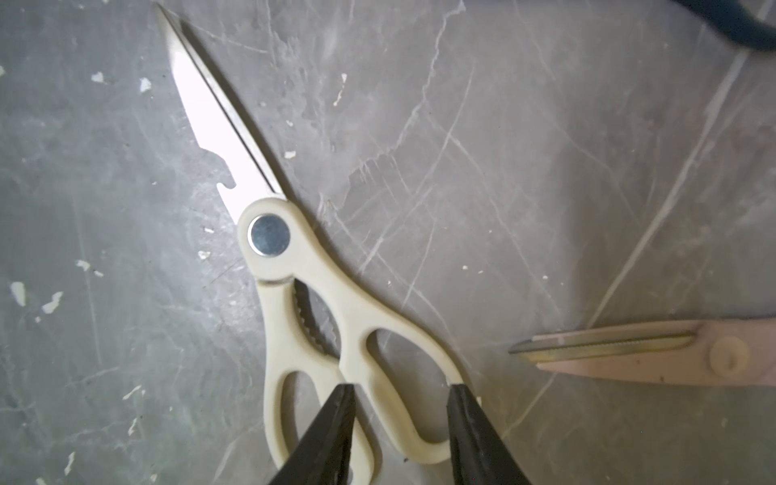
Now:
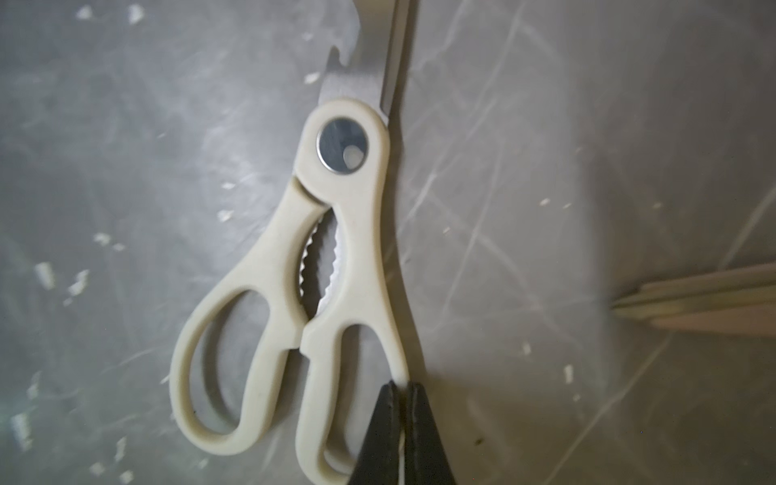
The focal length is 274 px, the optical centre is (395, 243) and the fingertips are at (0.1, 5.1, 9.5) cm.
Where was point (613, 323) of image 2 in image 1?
[513, 364]
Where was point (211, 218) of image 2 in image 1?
[191, 256]
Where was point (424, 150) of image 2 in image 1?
[376, 219]
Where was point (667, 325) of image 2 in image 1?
[549, 368]
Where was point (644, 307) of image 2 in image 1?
[532, 354]
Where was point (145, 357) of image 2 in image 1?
[110, 375]
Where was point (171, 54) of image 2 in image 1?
[173, 120]
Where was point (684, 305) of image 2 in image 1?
[560, 354]
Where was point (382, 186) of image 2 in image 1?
[323, 250]
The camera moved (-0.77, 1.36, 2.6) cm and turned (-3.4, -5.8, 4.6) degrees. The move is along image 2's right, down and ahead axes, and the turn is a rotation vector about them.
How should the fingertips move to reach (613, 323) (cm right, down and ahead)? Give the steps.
In image 1: (513, 364)
Lens distortion: small
Corrected for the turn = (513, 364) rotated by (3.4, 5.8, -4.6) degrees = (553, 340)
Parallax in x = 553 − 613 = -60 px
Pixels from centre = 553 − 395 = 158 px
Depth = (focal length × move right − pixels from centre × move ahead) ÷ parallax = (274 × (-0.77) − 158 × 2.6) ÷ (-60) = (-210.98 − 410.8) ÷ (-60) = -621.78 ÷ (-60) = 10.4 cm
Right of the camera = (x − centre x) × depth ÷ focal length = (613 − 395) × 10.4 ÷ 274 = 8.3 cm
Down from the camera = (y − centre y) × depth ÷ focal length = (323 − 243) × 10.4 ÷ 274 = 3.0 cm
Offset = (right, down, depth) − fingertips = (8.3, 3.0, 10.4) − (0.1, 5.1, 9.5) = (8.2, -2.1, 0.9) cm
Between the fingers? no
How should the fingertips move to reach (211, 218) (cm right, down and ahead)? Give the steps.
In image 1: (191, 256)
Lens distortion: small
Corrected for the turn = (191, 256) rotated by (3.4, 5.8, -4.6) degrees = (233, 254)
Parallax in y = 254 − 218 = 36 px
Pixels from centre = 254 − 243 = 11 px
Depth = (focal length × move down − pixels from centre × move ahead) ÷ parallax = (274 × 1.36 − 11 × 2.6) ÷ 36 = (372.64 − 28.6) ÷ 36 = 344.04 ÷ 36 = 9.6 cm
Right of the camera = (x − centre x) × depth ÷ focal length = (211 − 395) × 9.6 ÷ 274 = -6.4 cm
Down from the camera = (y − centre y) × depth ÷ focal length = (218 − 243) × 9.6 ÷ 274 = -0.9 cm
Offset = (right, down, depth) − fingertips = (-6.4, -0.9, 9.6) − (0.1, 5.1, 9.5) = (-6.5, -6.0, 0.1) cm
Between the fingers? no
